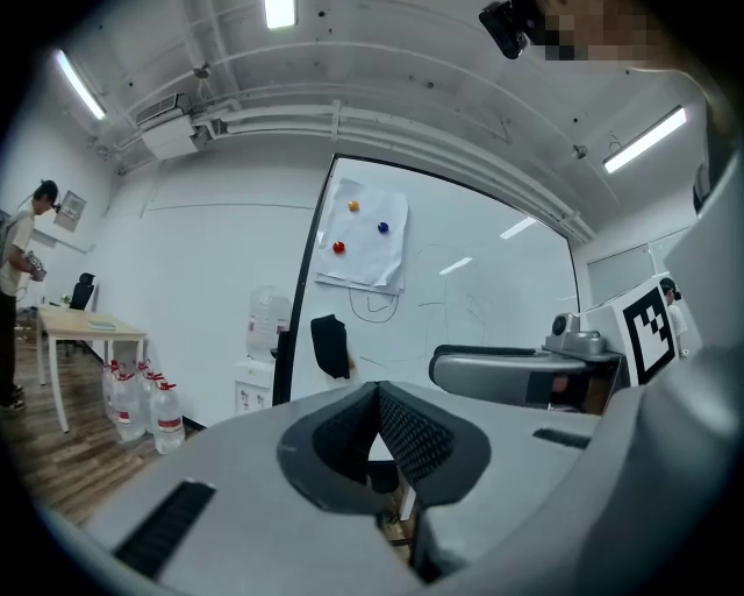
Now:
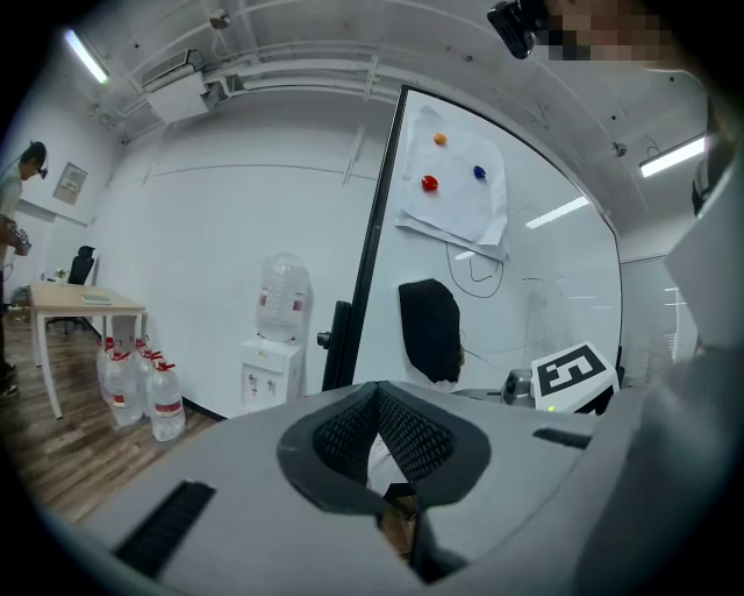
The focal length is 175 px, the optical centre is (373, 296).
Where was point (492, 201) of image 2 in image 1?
[391, 249]
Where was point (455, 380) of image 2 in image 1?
[347, 377]
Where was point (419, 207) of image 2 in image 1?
[329, 266]
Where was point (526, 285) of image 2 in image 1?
[423, 310]
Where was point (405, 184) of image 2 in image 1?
[320, 251]
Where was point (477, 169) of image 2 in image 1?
[381, 225]
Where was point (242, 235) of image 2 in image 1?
[231, 269]
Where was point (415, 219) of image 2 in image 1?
[326, 275]
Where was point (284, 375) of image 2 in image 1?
[270, 390]
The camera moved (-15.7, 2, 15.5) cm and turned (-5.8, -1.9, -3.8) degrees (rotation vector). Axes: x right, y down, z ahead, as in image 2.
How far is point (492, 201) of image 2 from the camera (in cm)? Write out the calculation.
Match in image 1: (391, 249)
Lens distortion: too large to triangulate
Depth ≈ 27.4 cm
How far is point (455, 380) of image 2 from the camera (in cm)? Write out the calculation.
Match in image 1: (347, 377)
Lens distortion: too large to triangulate
Depth ≈ 20.3 cm
